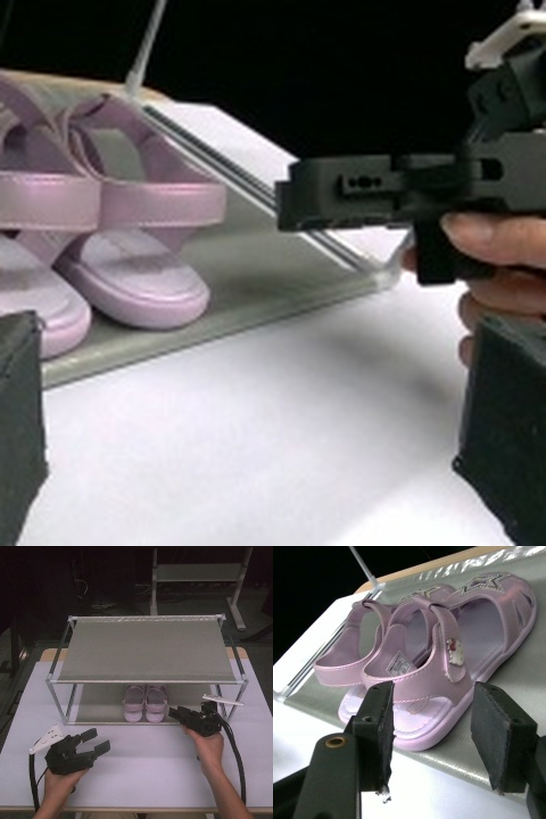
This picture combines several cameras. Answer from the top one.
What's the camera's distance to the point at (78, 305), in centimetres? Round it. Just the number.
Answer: 25
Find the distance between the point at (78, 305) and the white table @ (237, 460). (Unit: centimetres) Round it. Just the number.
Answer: 8
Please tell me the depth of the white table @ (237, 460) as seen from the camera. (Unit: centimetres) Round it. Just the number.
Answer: 25
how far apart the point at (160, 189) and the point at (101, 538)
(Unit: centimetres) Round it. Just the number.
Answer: 13
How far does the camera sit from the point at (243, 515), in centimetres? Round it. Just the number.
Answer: 23
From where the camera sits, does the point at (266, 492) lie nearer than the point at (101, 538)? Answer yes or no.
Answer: No.
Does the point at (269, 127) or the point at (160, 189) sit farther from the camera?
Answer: point at (269, 127)
